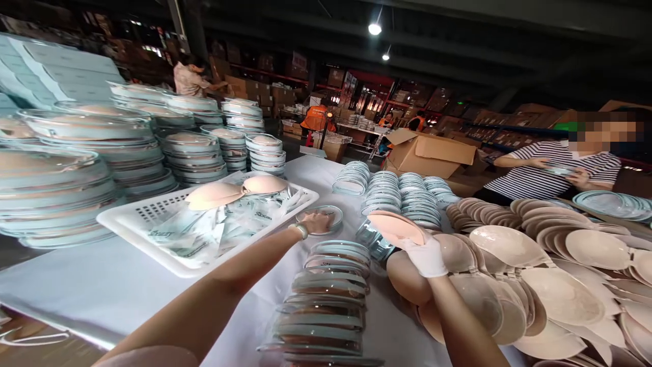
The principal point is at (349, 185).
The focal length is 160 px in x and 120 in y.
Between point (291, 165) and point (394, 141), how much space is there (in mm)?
1307

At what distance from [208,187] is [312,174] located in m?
0.532

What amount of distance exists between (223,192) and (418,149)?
1681 millimetres

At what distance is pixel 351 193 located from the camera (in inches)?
32.89

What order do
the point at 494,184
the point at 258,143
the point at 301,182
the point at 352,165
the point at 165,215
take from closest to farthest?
the point at 165,215 < the point at 258,143 < the point at 301,182 < the point at 352,165 < the point at 494,184

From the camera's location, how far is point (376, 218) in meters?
0.354

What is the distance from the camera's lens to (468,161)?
1.772 meters

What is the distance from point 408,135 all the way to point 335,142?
1.184 meters

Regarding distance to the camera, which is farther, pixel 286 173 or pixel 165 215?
pixel 286 173

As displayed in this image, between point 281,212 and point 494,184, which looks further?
point 494,184

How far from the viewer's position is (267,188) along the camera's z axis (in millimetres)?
541

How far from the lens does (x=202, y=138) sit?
56.8 centimetres

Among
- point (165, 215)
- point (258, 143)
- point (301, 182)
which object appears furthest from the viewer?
point (301, 182)

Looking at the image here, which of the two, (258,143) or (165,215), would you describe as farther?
(258,143)

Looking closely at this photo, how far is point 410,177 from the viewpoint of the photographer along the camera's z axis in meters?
1.007

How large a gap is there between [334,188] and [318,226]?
0.417m

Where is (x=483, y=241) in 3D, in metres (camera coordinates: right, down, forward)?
(0.363, 0.203, 0.440)

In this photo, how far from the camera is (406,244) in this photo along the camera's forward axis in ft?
1.092

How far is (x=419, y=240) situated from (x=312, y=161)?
101.9 centimetres

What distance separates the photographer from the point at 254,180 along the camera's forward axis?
0.549 metres

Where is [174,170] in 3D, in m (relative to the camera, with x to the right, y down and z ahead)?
(-0.638, -0.069, 0.585)

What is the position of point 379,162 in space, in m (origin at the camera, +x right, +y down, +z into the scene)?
(0.699, -0.730, 3.891)

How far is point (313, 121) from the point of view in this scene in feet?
10.201
